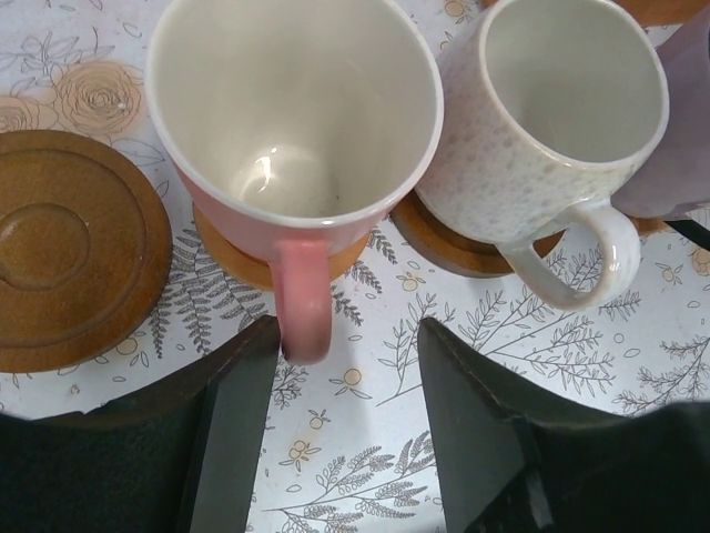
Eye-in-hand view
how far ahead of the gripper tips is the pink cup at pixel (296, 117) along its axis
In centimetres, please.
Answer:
8.5 cm
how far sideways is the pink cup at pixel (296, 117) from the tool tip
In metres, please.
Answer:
0.022 m to the left
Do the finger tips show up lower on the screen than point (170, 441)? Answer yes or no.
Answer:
no
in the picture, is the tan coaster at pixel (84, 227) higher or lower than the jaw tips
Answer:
higher
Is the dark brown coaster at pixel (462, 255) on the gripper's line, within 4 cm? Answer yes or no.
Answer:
no
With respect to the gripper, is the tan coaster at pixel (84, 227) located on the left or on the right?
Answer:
left
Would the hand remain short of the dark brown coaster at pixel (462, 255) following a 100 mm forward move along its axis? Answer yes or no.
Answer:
no
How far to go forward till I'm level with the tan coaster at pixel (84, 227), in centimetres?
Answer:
6.0 cm
